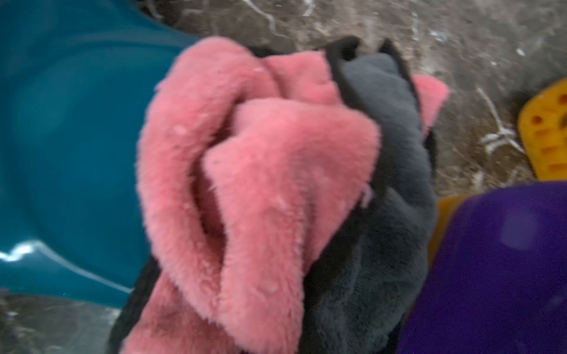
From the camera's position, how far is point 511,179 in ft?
0.557

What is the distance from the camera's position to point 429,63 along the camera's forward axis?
0.561 feet

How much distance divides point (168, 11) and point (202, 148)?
0.507 ft

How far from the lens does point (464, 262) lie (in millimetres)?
112

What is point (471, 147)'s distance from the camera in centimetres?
16.8

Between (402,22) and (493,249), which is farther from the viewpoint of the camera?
(402,22)

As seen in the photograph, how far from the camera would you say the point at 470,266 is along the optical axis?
109mm

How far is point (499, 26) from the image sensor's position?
0.596ft

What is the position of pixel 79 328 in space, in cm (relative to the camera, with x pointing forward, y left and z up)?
(12.9, 13.3, -9.3)

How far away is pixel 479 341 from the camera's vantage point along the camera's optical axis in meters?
0.096

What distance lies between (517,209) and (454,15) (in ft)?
0.564

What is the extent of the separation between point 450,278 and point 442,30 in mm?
191

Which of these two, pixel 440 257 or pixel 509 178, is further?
pixel 509 178

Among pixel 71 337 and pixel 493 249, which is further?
pixel 71 337

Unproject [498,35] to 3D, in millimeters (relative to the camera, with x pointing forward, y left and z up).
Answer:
(181, -198, 120)

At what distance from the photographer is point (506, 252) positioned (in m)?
0.099

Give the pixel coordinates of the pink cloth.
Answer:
[260, 183]

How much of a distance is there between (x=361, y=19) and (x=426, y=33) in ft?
0.196
